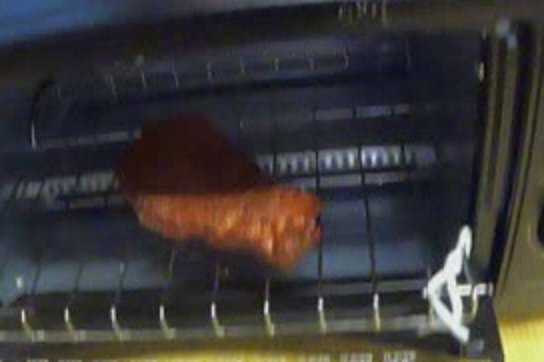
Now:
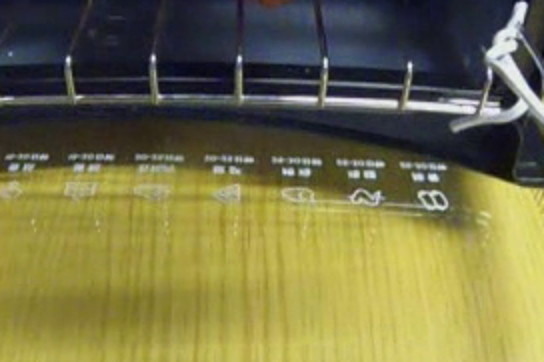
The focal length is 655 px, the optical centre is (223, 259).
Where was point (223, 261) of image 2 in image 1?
out of view
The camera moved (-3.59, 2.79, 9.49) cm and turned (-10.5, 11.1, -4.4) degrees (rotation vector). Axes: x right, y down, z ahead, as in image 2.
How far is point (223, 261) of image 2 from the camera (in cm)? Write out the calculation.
In image 1: out of view, so can't triangulate
Depth by eye ≈ 19.7 cm
